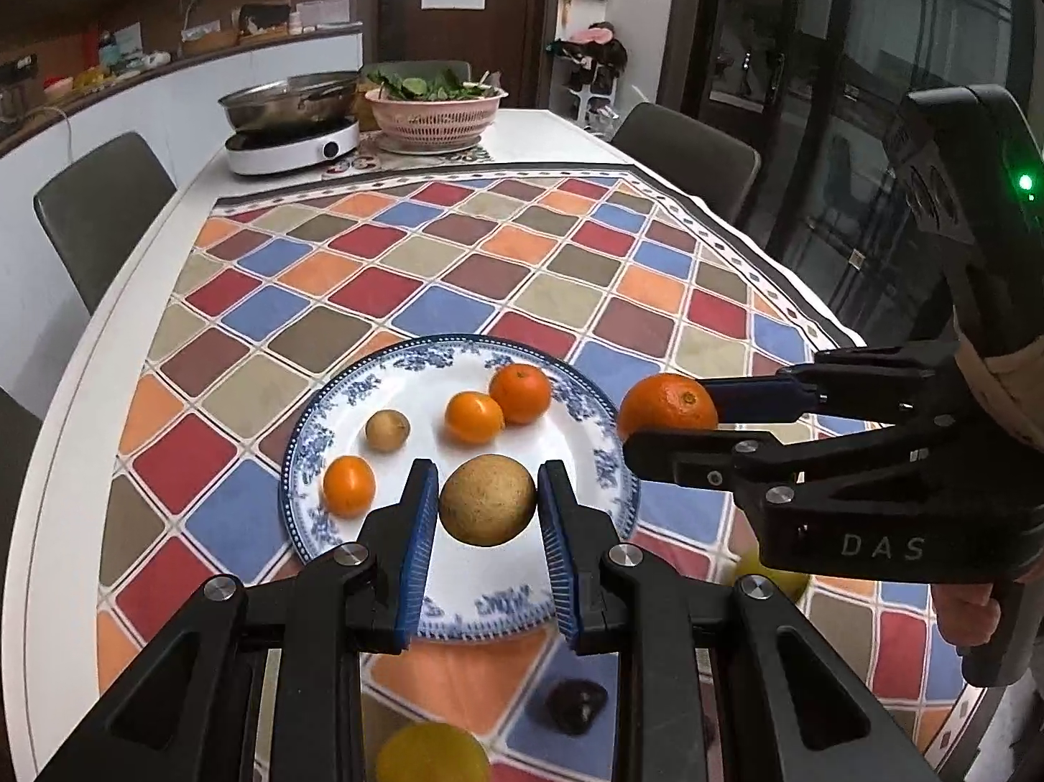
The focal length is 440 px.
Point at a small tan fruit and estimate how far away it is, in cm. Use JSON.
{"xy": [490, 493], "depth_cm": 11.3}
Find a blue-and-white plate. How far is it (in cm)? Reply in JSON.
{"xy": [482, 594], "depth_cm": 20.5}
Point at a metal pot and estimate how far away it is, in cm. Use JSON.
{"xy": [298, 104], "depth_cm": 55.8}
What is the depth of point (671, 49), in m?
1.42
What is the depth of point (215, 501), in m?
0.23
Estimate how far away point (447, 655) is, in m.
0.19
